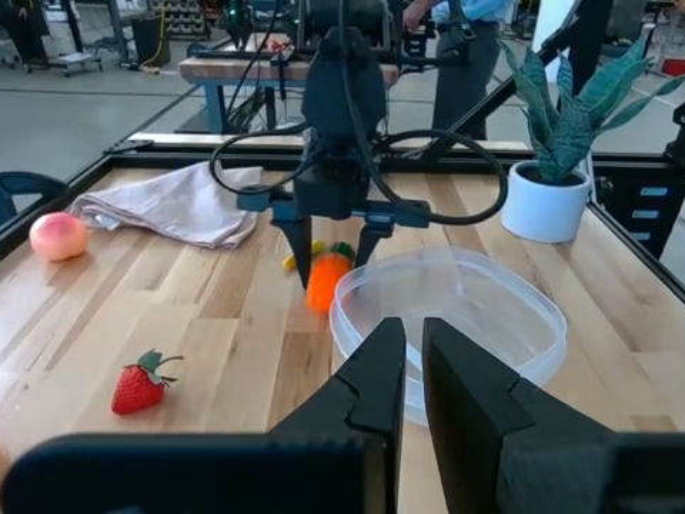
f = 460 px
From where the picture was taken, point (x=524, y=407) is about 0.06 metres away.
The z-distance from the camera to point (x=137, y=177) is 0.72 metres.
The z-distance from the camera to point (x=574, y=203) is 0.53 metres.
